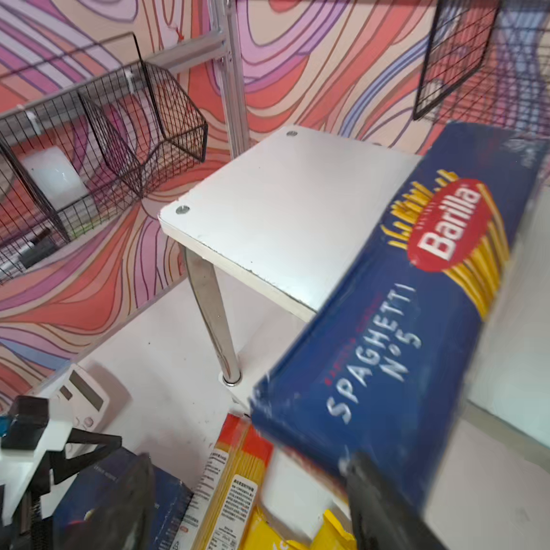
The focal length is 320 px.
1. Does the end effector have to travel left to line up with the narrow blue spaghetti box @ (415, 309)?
No.
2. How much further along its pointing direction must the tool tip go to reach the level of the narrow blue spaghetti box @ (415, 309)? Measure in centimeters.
6.3
